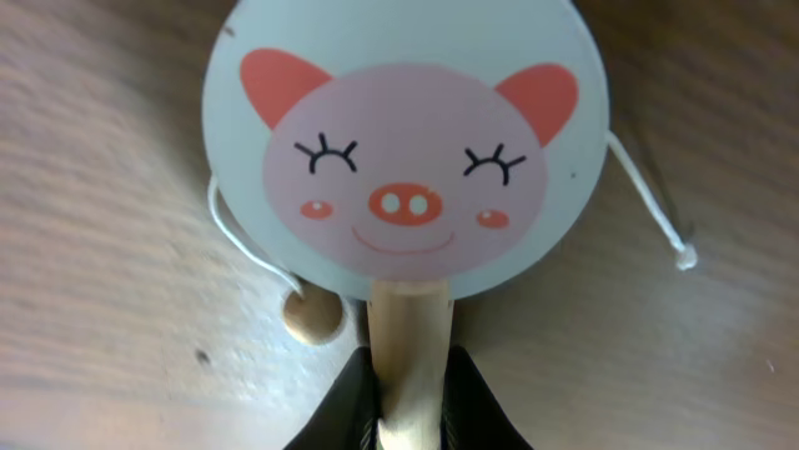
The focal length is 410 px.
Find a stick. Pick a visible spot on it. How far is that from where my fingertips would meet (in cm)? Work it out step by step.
Where the fingertips would meet: pixel (399, 369), depth ≈ 9.5 cm
Stick: pixel (408, 305), depth ≈ 6.3 cm
Ahead = object depth - fingertip depth = 6.3 - 9.5 = -3.2 cm
Right of the fingertips ≈ 0.2 cm
Down from the fingertips ≈ -2.1 cm
Distance = sqrt(ahead^2 + right^2 + down^2) = sqrt((-3.2)^2 + 0.2^2 + (-2.1)^2) = 3.8 cm
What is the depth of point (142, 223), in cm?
7.0
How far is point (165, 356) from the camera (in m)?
0.099
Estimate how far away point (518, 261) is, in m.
0.061
